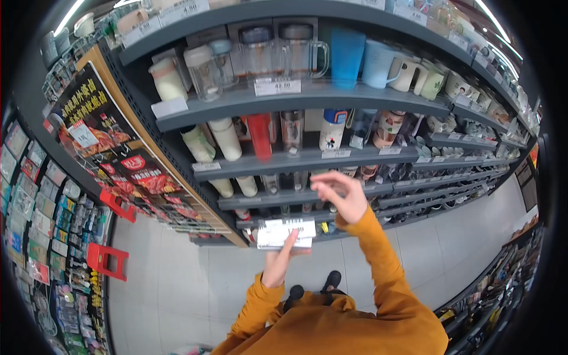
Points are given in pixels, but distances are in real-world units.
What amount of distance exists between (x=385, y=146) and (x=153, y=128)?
73.6 centimetres

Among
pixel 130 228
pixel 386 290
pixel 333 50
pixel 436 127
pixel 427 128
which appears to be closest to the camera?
pixel 386 290

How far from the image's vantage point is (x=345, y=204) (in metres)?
0.299

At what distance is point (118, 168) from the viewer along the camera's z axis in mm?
415

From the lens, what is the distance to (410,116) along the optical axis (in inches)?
19.44

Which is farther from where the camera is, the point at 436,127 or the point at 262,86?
the point at 436,127

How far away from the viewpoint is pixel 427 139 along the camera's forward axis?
19.94 inches

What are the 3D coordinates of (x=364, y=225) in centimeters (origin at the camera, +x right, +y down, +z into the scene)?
(16.4, 8.0, 29.2)

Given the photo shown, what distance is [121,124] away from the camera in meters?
0.298

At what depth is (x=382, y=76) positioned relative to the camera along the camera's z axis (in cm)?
35.9

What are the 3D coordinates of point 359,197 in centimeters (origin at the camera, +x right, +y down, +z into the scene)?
(15.1, 2.9, 29.6)

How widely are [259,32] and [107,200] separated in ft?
7.147

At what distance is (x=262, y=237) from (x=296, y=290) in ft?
4.107

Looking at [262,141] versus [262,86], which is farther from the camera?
[262,141]

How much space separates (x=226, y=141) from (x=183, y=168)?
0.177 metres

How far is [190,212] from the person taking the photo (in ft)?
2.225

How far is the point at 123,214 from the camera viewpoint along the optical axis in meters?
1.633

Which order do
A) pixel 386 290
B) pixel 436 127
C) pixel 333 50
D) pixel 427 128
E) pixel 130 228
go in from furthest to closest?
1. pixel 130 228
2. pixel 427 128
3. pixel 436 127
4. pixel 333 50
5. pixel 386 290

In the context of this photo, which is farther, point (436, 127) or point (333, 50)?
point (436, 127)

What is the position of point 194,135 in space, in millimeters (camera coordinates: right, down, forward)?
(-240, -140, 500)

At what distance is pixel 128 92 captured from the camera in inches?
10.82

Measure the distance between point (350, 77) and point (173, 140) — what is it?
1.678ft

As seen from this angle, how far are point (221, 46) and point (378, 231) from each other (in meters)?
0.518
